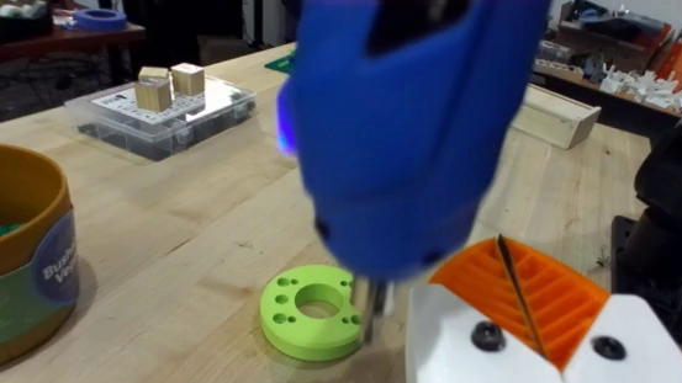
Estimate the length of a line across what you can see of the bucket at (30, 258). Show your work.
True span ~ 14.2 cm
Opposite edges: (40, 154), (40, 345)
Apparent span = 345 - 154 = 191 px
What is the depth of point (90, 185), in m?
0.461
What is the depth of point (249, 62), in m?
0.868
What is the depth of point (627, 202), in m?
0.636
